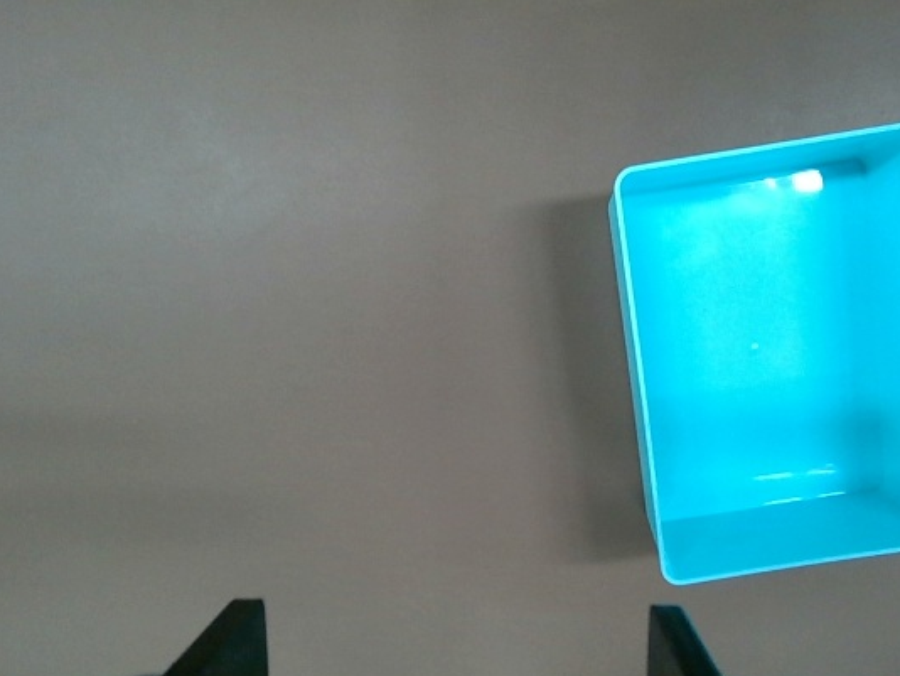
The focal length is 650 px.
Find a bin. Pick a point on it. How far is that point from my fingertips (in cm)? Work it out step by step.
Where the fingertips would meet: at (463, 616), depth ≈ 16.4 cm
Bin: at (789, 359), depth ≈ 58.2 cm
Ahead = object depth - fingertip depth = 58.2 - 16.4 = 41.8 cm
Right of the fingertips ≈ 26.4 cm
Down from the fingertips ≈ -7.6 cm
Distance = √(ahead² + right² + down²) = √(41.8² + 26.4² + (-7.6)²) = 50.0 cm
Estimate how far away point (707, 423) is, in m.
0.592
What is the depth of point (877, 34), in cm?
53.7
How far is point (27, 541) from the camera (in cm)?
61.5
